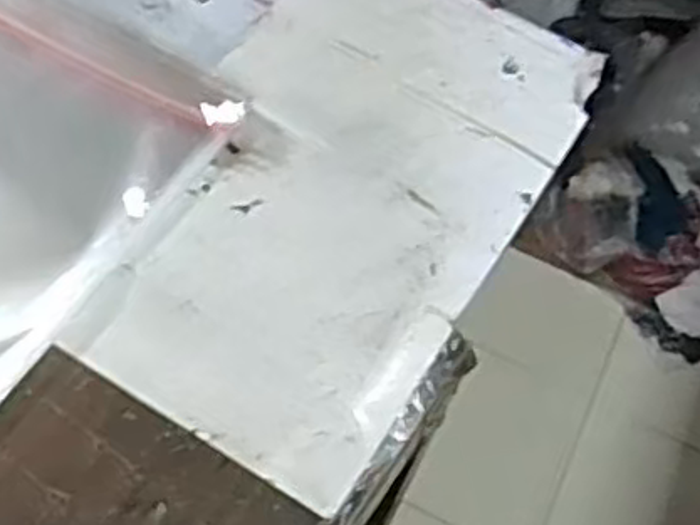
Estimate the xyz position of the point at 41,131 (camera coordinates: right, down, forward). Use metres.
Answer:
(-0.222, -0.094, 0.721)

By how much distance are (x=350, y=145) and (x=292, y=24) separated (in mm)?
133

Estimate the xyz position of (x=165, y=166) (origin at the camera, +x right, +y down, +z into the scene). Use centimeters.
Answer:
(-13.2, -6.8, 72.4)

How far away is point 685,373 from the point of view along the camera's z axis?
168.7cm

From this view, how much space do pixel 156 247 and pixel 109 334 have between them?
0.234 ft

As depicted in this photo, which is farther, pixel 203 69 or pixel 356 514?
pixel 203 69

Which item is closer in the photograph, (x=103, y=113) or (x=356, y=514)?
(x=356, y=514)

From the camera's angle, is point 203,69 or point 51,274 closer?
point 51,274

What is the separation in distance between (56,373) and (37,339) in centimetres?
2.6

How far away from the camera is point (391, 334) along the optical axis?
672 millimetres

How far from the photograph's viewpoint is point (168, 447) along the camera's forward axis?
62.1cm

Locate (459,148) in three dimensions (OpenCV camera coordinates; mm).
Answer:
(81, -86, 785)

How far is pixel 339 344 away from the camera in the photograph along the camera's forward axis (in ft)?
2.18

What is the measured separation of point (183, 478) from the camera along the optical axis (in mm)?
610

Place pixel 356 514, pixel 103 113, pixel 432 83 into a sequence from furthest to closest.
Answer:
pixel 432 83
pixel 103 113
pixel 356 514

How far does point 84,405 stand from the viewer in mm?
625

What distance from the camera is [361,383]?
650 mm

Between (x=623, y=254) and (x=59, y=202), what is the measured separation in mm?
1236

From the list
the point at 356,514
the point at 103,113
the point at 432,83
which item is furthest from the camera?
the point at 432,83

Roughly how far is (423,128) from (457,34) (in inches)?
4.61

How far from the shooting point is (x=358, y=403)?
2.106 feet

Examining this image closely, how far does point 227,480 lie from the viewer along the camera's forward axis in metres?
0.61

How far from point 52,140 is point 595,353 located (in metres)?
1.11
